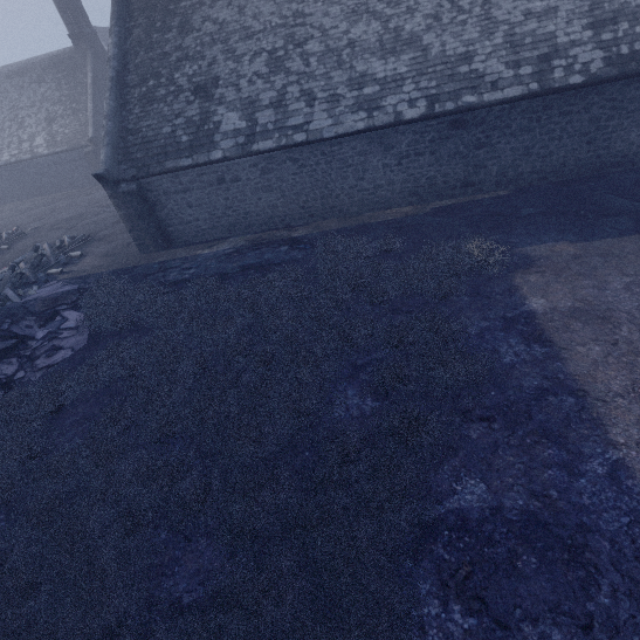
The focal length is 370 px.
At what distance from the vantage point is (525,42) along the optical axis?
37.7 feet

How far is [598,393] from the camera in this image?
5794mm

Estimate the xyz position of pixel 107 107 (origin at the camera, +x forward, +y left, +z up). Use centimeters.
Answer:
(1461, 793, 795)

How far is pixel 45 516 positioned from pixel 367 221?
1164 cm

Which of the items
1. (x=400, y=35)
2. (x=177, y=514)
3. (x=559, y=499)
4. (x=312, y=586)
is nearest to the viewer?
(x=312, y=586)

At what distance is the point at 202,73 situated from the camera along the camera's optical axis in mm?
14137

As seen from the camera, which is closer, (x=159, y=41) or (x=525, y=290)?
(x=525, y=290)

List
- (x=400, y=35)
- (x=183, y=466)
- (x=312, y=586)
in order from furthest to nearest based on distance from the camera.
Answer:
(x=400, y=35)
(x=183, y=466)
(x=312, y=586)

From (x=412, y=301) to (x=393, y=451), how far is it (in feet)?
14.3

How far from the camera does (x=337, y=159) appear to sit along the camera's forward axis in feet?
43.0

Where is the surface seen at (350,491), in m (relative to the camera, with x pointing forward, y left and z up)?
(5.20, -0.44, -2.43)

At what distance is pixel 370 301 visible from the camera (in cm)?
929

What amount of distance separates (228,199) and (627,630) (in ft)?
48.5

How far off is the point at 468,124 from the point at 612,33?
4597 mm

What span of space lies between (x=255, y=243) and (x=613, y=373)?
11461 millimetres

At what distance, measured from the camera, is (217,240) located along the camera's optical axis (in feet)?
50.0

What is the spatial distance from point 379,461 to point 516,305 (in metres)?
4.86

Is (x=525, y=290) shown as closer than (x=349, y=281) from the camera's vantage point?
Yes

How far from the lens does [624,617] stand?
367cm

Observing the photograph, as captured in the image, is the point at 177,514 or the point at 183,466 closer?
the point at 177,514

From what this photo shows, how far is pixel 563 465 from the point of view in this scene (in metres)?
5.04

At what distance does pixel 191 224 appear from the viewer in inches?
597

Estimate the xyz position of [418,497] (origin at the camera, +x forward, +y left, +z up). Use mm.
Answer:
(4848, -1310, -2361)
